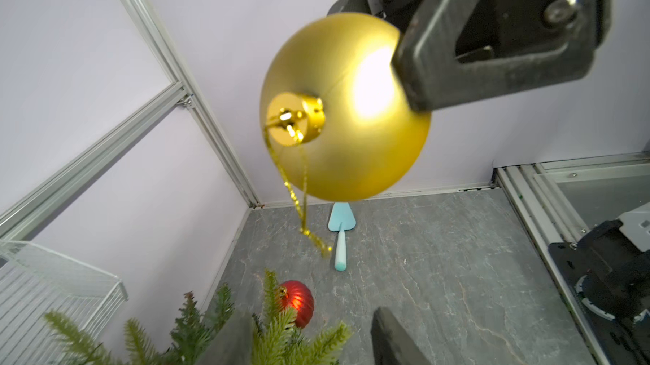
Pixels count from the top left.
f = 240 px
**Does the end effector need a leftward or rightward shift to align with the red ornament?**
left

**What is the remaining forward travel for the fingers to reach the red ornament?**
approx. 0.146 m

